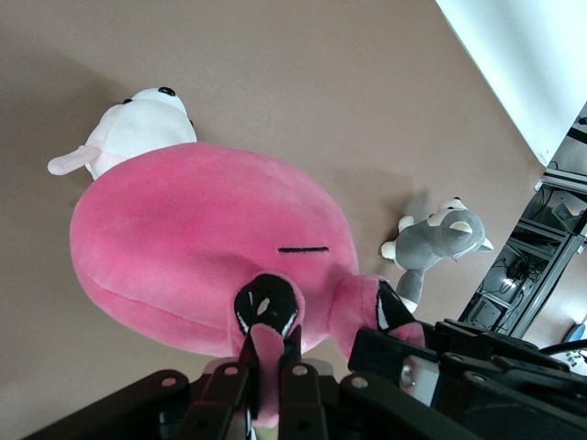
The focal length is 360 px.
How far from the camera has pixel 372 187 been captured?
72.2 centimetres

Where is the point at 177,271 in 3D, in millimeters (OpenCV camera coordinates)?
(-57, 23, 169)

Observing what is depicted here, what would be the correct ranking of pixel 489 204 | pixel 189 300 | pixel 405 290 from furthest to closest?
pixel 489 204, pixel 405 290, pixel 189 300

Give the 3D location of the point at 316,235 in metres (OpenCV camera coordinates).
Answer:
(0.011, 0.006, 0.188)

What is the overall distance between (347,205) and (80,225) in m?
0.570

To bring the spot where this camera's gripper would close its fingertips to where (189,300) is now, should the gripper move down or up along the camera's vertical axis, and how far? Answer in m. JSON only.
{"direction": "up", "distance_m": 0.026}

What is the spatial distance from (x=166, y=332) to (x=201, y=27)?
423 millimetres

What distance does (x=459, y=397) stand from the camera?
15.6 cm

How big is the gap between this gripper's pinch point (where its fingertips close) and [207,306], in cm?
3.9

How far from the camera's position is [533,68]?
33.64 inches

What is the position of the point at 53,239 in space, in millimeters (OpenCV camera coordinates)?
(-314, 20, 455)

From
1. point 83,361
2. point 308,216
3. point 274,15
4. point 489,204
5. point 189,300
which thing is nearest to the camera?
point 189,300

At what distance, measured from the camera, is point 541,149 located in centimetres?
102.3

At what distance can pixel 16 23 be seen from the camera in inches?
14.43

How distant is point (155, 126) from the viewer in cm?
32.6

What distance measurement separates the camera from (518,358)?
0.645ft

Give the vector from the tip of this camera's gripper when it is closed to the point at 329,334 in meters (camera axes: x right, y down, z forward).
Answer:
(0.029, -0.002, 0.031)

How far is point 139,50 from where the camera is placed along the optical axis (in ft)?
1.408

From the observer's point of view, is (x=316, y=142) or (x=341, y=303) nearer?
(x=341, y=303)

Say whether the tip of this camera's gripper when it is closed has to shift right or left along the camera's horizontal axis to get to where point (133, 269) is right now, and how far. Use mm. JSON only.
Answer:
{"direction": "left", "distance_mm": 67}

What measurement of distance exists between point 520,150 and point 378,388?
108.0 cm

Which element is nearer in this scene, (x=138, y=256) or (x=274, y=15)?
(x=138, y=256)

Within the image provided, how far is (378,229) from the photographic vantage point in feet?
2.556

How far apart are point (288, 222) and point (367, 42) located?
521 mm

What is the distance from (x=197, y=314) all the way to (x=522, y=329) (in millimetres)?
1763

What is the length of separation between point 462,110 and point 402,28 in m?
0.262
